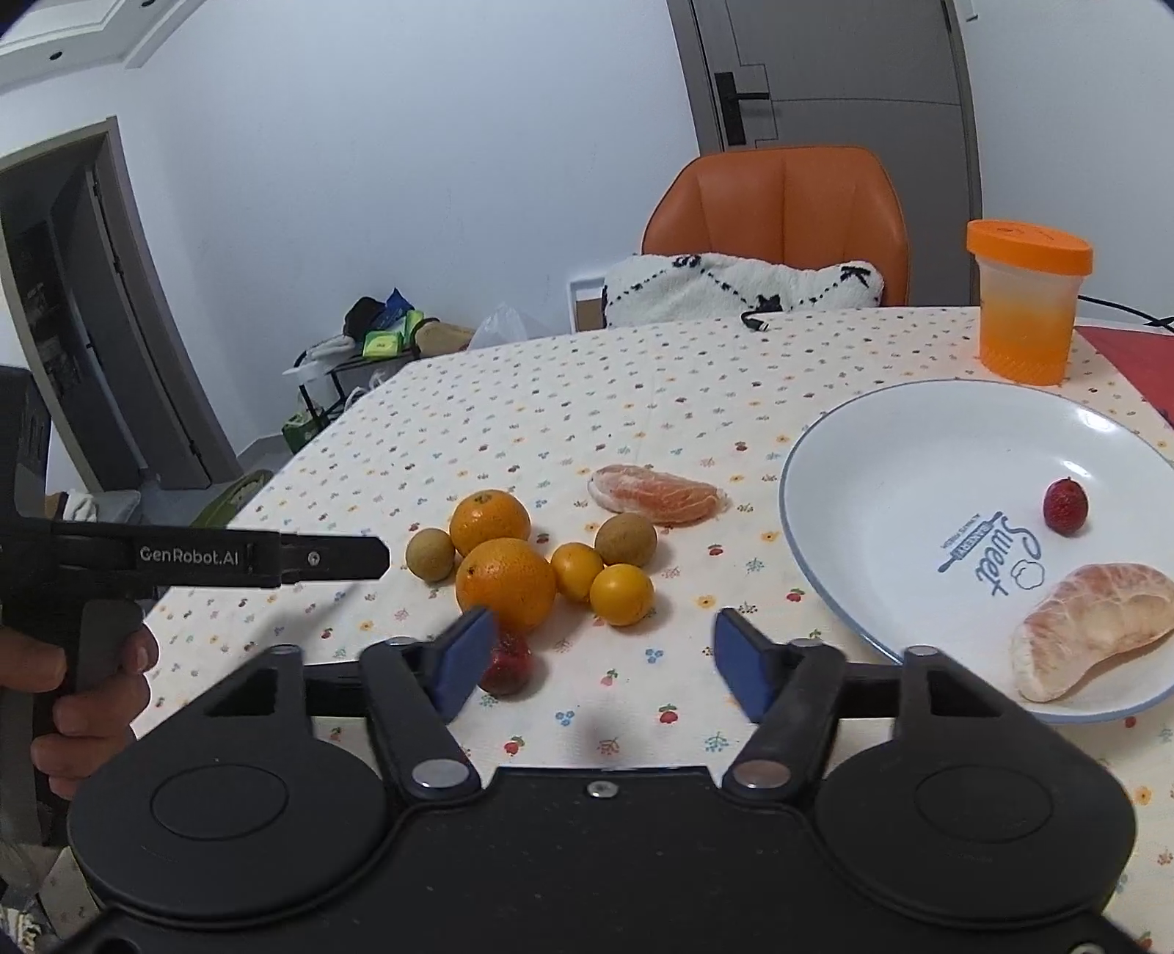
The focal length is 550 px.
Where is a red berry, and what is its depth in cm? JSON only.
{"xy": [1065, 505], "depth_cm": 17.8}
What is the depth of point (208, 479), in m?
2.410
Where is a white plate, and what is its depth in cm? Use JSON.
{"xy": [910, 468], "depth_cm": 24.1}
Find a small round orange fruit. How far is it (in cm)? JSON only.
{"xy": [507, 577], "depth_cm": 20.9}
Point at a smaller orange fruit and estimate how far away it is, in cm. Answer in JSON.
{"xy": [577, 564], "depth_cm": 22.9}
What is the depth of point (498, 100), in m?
1.411
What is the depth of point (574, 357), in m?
0.495
